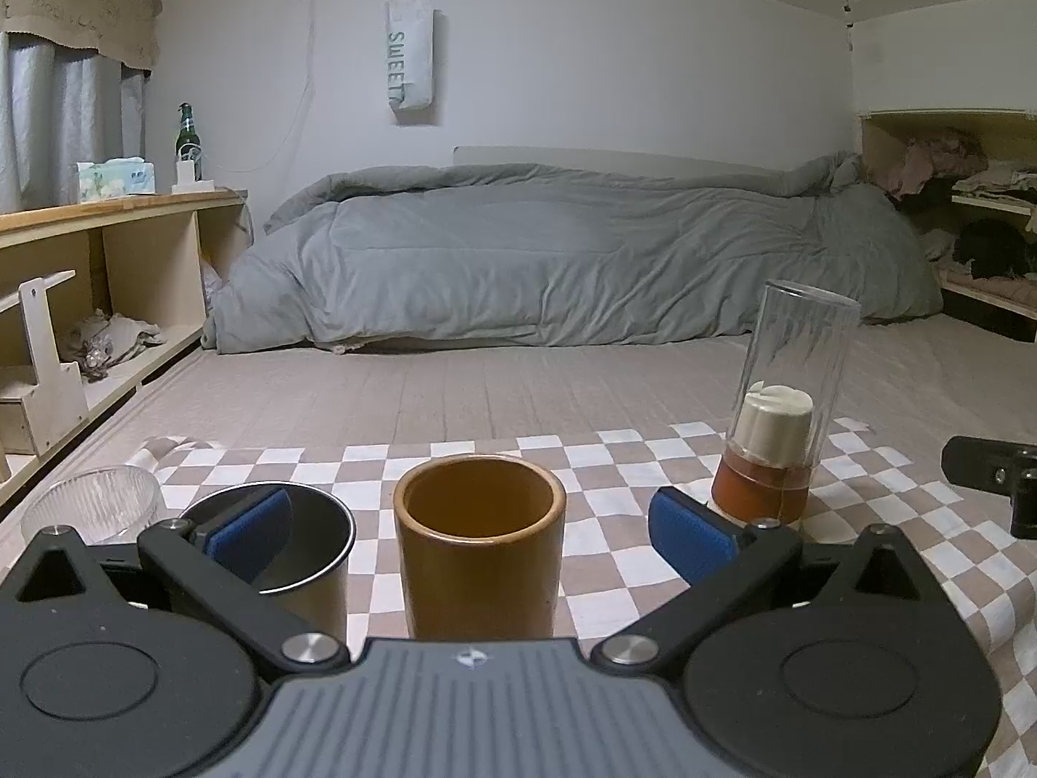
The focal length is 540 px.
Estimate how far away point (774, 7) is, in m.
1.21
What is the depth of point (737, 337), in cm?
105.0
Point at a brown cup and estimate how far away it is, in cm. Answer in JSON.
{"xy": [479, 550], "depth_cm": 18.2}
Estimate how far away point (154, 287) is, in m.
1.01
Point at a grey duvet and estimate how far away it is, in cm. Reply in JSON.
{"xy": [581, 256], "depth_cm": 106.7}
